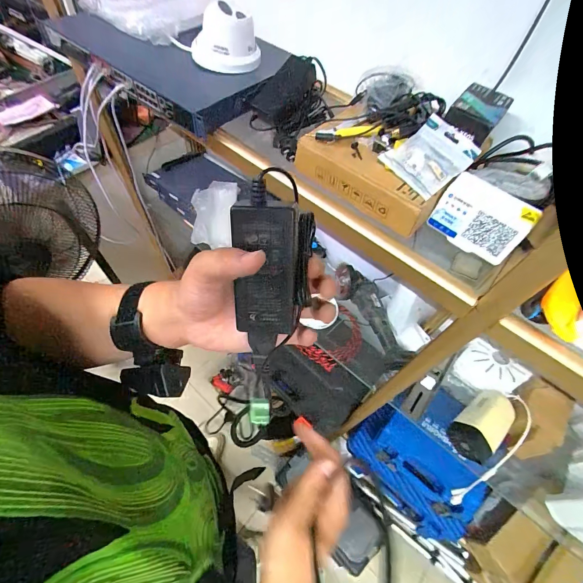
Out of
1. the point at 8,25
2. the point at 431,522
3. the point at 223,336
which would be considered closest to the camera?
the point at 223,336

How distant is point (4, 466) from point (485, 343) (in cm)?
88.0

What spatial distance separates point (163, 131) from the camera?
3.382 ft

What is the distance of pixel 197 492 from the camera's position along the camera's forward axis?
1.124 ft

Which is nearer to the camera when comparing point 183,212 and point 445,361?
point 445,361

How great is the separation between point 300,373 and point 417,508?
54.6 centimetres

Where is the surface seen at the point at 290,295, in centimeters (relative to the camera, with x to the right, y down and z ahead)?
(-0.1, 0.3, 25.2)

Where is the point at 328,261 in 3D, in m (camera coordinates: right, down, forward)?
(0.114, -0.095, 1.014)

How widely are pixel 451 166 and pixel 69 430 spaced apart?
53.7 cm

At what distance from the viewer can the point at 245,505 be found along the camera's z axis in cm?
114.4

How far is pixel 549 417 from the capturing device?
2.391ft

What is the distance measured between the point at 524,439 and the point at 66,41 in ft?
4.080

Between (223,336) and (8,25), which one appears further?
(8,25)

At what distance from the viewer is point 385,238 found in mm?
453

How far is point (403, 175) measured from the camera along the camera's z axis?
0.432 m

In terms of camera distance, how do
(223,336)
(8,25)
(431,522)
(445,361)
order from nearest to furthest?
(223,336), (445,361), (431,522), (8,25)

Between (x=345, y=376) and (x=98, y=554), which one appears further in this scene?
(x=345, y=376)

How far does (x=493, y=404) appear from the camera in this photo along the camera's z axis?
0.725 meters

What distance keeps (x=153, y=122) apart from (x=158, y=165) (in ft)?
0.431

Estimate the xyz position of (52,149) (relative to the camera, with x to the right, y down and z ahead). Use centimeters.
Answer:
(-69.4, -41.3, 94.7)

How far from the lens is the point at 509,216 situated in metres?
0.415

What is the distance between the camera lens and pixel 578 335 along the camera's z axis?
36.9cm

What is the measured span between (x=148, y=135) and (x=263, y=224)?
102.4cm
